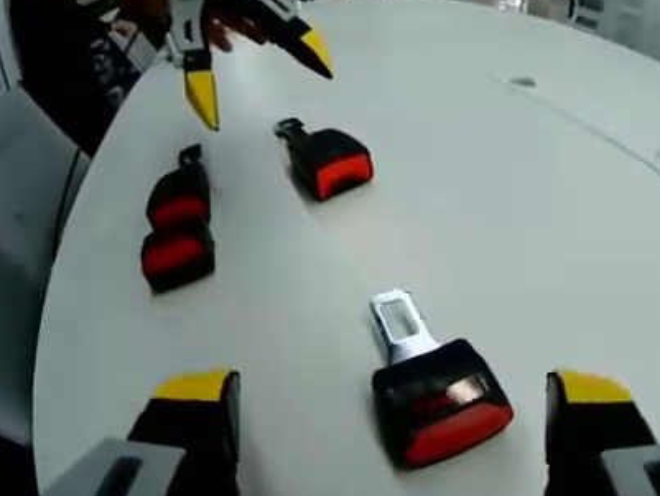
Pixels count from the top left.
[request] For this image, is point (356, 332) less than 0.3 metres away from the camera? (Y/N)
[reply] Y
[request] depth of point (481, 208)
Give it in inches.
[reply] 8.7 inches
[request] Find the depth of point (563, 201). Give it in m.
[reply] 0.211 metres
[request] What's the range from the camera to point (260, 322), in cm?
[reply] 19.2 centimetres
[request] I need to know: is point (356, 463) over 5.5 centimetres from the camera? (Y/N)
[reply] Y
